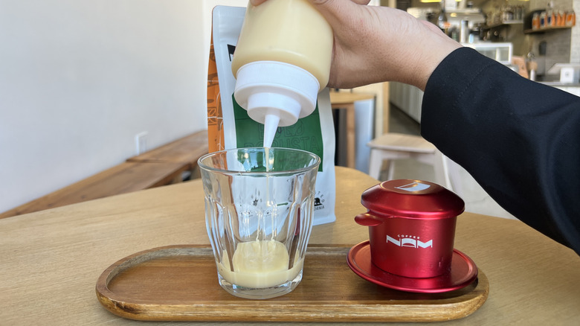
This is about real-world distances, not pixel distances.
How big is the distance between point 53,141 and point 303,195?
1.01 metres

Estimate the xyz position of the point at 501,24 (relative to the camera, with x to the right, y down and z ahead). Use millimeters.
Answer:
(2994, -1963, 6117)

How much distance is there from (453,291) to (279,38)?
0.89ft

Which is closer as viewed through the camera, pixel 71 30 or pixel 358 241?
pixel 358 241

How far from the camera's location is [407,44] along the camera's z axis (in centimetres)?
44

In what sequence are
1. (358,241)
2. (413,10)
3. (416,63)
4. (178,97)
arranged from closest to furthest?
1. (416,63)
2. (358,241)
3. (178,97)
4. (413,10)

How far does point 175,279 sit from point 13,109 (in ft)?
2.77

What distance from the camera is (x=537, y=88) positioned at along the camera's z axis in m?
0.38

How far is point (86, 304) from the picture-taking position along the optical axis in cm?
37

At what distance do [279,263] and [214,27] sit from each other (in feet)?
1.02

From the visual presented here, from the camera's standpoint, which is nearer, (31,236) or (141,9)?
(31,236)

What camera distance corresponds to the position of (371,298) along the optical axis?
37 centimetres

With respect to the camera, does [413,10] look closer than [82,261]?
No

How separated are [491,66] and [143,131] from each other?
5.07ft

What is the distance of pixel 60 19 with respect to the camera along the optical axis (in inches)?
46.2

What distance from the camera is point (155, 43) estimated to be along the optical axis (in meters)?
1.85

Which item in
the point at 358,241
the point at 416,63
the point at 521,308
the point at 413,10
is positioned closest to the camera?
the point at 521,308

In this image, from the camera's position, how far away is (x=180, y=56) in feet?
7.13

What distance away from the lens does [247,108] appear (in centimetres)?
41

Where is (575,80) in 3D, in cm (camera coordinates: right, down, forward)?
(258, -74, 391)

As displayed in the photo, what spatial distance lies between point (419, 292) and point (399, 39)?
0.25 m

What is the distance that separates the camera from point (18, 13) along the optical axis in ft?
3.34

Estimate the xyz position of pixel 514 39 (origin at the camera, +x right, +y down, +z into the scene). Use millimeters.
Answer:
(3226, -1771, 6219)
